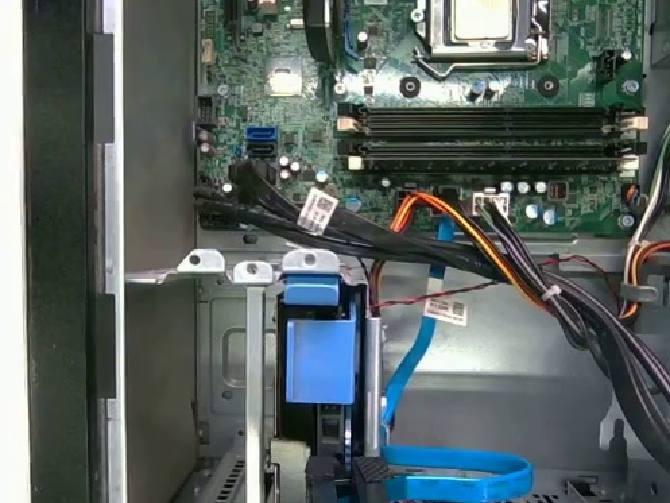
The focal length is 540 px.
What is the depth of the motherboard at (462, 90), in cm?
29.8
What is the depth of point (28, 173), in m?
0.153
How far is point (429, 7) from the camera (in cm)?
29.2
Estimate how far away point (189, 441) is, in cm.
30.2
